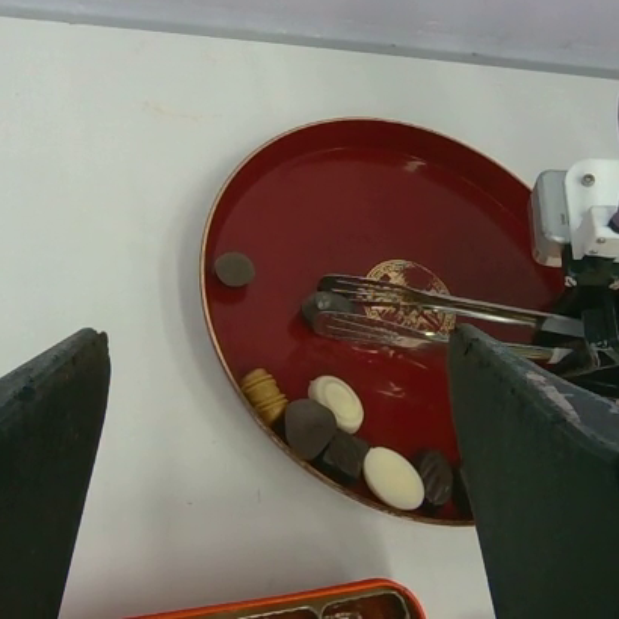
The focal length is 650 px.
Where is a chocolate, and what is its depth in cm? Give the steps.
Position in the image: (308, 418)
Endpoints: (291, 449), (321, 405)
Size in the image = √((321 − 291)² + (449 − 405)²) = 53 px
True size ≈ 3.0 cm
Depth = focal length × true size / size in the image = 650 × 3.0 / 53 = 36.8 cm
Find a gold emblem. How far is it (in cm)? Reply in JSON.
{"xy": [405, 272], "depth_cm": 46.9}
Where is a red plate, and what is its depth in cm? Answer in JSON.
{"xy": [361, 197], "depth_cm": 49.4}
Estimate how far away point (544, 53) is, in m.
0.67
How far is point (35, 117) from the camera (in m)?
0.46
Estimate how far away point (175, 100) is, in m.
0.50
